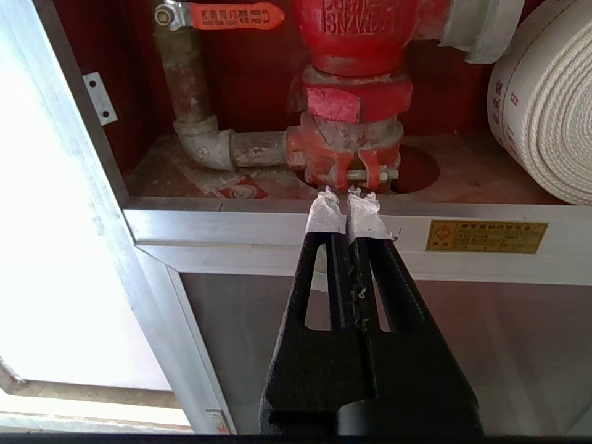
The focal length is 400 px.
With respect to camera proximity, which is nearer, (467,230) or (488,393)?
(467,230)

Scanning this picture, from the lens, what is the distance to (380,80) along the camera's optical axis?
1.016ft

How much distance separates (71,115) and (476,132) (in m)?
0.395

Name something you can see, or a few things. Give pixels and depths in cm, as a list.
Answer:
- fire hydrant cabinet (283,225): 34.6 cm
- red valve (354,36): 28.0 cm

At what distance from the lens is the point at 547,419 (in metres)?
0.513

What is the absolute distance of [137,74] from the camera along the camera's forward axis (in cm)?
43.1

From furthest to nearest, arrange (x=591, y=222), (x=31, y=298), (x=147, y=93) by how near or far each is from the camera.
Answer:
(x=31, y=298), (x=147, y=93), (x=591, y=222)

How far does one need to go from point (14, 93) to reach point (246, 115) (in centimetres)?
32.8

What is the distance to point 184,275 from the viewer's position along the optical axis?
40.0cm

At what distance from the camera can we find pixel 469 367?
0.453 m

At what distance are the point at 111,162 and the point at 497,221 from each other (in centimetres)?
32.3

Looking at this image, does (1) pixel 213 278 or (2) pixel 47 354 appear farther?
(2) pixel 47 354

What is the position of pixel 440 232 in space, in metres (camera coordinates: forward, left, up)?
(0.330, -0.121, -0.008)

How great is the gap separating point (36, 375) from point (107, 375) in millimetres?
211

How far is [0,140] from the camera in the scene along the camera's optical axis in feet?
1.934

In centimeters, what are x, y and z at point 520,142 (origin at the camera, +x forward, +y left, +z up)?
(31.3, -18.1, 6.4)

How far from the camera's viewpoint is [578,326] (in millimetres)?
388

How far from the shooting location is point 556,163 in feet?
1.040
